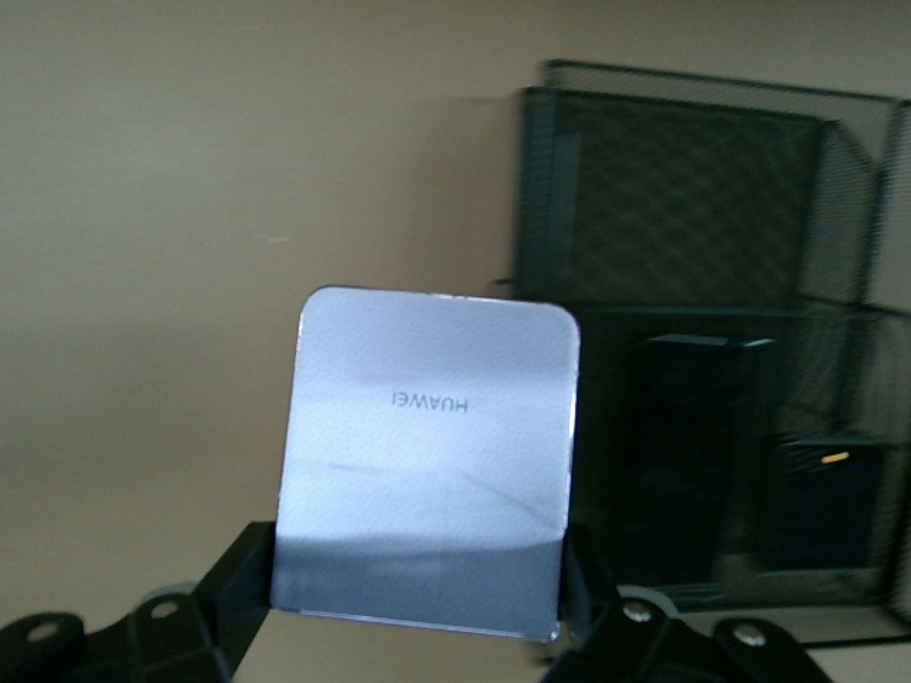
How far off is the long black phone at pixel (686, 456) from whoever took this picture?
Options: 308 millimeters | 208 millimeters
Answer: 308 millimeters
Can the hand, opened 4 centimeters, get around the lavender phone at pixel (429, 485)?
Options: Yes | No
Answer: No
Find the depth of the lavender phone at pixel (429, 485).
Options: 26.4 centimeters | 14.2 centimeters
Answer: 14.2 centimeters
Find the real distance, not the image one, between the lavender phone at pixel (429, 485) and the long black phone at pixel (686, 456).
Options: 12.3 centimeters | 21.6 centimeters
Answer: 21.6 centimeters
